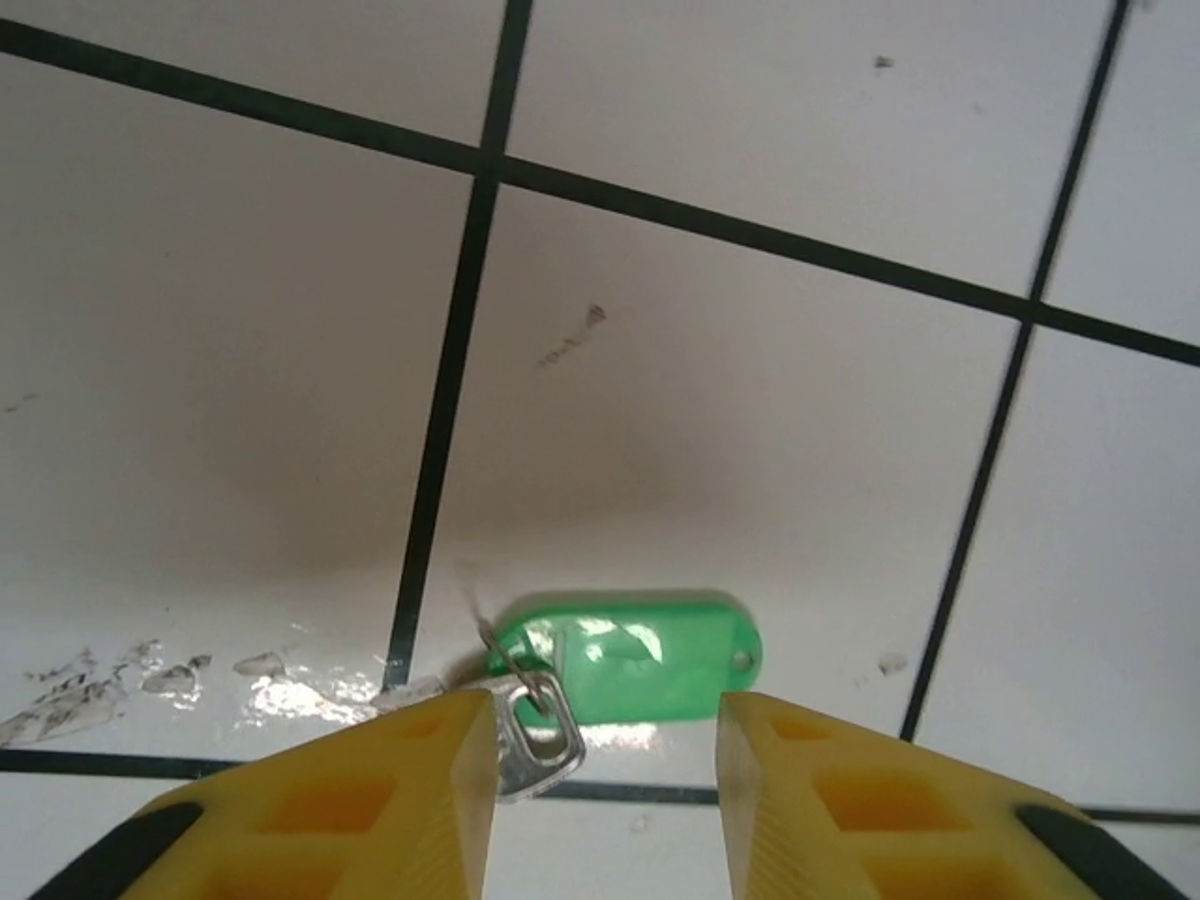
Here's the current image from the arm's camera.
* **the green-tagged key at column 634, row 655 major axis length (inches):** 1.7
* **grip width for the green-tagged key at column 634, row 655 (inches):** 0.9
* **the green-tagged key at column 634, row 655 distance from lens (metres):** 0.127
